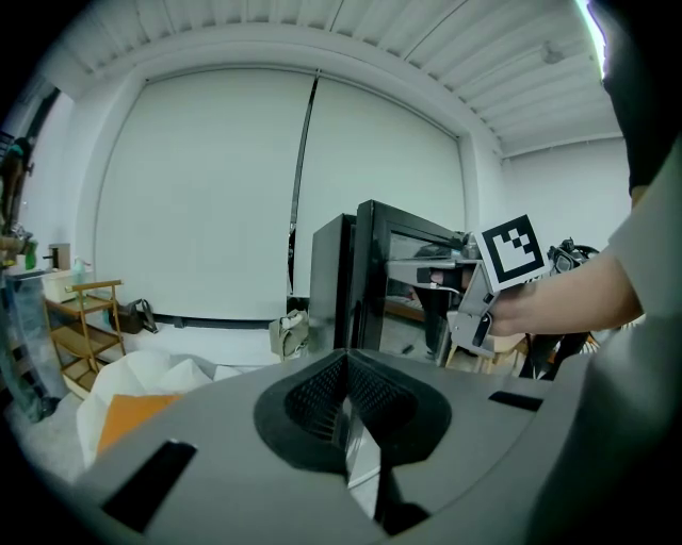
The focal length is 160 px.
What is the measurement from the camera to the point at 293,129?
35.21 inches

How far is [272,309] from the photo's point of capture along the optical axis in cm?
99.6

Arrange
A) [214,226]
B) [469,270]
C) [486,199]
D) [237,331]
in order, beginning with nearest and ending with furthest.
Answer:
1. [469,270]
2. [214,226]
3. [237,331]
4. [486,199]

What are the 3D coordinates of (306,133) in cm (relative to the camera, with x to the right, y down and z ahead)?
(-26.0, -100.9, 94.7)

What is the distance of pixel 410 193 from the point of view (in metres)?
1.251

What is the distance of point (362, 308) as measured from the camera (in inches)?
9.05

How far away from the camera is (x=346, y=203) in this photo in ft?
3.627

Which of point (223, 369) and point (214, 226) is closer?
point (223, 369)

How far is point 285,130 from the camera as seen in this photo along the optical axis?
0.878m

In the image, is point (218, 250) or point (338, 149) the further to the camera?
point (338, 149)

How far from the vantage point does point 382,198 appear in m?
1.177

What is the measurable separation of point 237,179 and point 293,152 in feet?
1.355

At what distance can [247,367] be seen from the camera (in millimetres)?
766

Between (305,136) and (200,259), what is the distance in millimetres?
1096

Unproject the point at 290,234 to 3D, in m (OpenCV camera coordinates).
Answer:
(-0.333, -0.239, 0.998)

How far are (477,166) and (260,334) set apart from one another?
2.664m

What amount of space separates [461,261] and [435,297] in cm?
8.0
